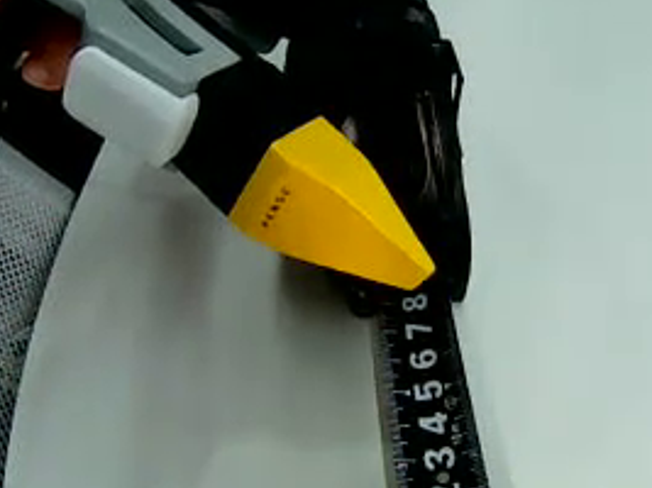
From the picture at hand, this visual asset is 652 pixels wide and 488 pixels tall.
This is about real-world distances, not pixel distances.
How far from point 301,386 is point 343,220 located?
0.061 metres

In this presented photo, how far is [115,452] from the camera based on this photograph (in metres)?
0.165

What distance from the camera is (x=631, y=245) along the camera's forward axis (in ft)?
0.498

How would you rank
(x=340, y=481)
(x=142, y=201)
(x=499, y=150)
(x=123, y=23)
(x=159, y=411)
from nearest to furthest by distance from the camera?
(x=123, y=23), (x=340, y=481), (x=159, y=411), (x=499, y=150), (x=142, y=201)

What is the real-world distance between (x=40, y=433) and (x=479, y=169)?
0.684 feet

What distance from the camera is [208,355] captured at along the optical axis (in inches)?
7.00

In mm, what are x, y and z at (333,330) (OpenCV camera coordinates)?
(2, 28, 170)

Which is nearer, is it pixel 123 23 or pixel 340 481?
pixel 123 23

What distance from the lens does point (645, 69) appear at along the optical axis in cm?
20.8

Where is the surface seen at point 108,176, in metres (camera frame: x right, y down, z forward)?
(-0.125, -0.038, 0.273)

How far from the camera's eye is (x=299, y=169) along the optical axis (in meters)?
0.122

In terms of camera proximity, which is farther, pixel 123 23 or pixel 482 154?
pixel 482 154

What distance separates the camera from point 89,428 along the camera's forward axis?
175mm

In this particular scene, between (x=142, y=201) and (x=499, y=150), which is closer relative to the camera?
(x=499, y=150)

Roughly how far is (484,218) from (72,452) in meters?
0.179

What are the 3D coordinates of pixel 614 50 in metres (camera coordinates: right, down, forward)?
(0.142, -0.105, 0.224)

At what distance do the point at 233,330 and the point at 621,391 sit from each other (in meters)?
0.130

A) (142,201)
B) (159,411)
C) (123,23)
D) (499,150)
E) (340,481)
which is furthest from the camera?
(142,201)

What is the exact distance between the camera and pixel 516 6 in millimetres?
280

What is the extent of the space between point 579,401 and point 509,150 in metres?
0.107

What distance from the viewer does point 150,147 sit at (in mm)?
117

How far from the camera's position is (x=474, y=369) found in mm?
145

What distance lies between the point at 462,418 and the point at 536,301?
5.4 cm
